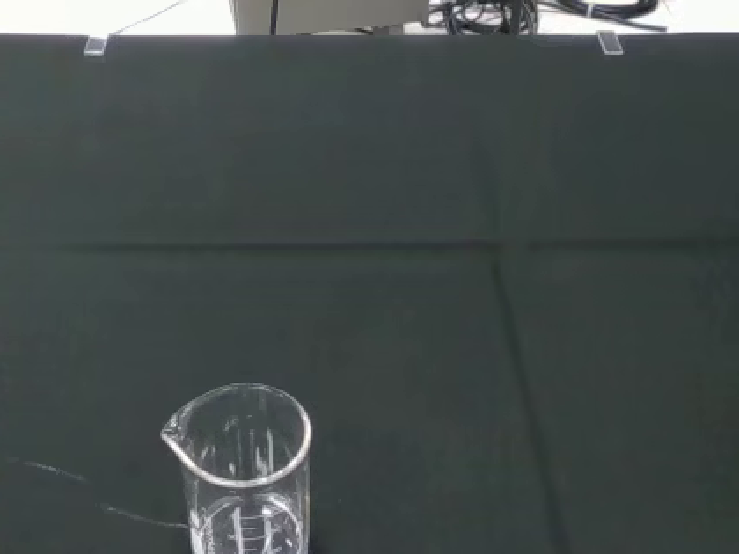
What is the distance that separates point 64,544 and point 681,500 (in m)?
0.354

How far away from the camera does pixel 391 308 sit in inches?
29.70

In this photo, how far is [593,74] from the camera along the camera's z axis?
1021 mm

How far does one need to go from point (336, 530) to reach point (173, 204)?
335 millimetres

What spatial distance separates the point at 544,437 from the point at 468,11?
1.894 m

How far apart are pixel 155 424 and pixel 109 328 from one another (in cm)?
9.8

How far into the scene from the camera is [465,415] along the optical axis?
67.8 centimetres

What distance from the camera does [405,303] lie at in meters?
0.760

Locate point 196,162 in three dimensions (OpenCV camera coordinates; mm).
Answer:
(-143, -95, 885)

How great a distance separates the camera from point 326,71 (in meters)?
1.009

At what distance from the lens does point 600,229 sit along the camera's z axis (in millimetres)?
836

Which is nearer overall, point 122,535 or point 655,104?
point 122,535

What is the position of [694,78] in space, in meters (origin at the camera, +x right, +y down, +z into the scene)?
(0.304, -0.187, 1.022)

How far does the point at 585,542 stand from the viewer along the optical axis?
0.609 metres

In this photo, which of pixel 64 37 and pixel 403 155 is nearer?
pixel 403 155

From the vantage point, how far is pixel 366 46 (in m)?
1.048

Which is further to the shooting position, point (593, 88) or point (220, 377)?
point (593, 88)

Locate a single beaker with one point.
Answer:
(247, 491)
